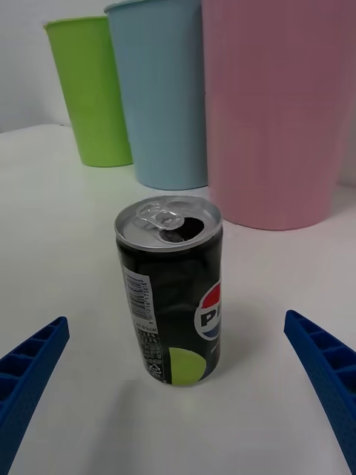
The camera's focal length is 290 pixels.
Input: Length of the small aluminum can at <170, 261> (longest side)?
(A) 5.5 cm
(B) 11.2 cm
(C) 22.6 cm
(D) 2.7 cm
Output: (B) 11.2 cm
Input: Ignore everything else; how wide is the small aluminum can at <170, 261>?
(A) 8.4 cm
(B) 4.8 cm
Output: (B) 4.8 cm
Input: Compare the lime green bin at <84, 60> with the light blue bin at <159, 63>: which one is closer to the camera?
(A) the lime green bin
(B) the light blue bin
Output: (B) the light blue bin
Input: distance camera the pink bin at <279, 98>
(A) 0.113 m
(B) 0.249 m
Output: (B) 0.249 m
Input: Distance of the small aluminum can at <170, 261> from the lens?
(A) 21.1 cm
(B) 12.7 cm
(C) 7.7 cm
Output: (B) 12.7 cm
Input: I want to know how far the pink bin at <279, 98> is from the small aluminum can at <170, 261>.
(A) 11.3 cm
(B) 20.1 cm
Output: (B) 20.1 cm
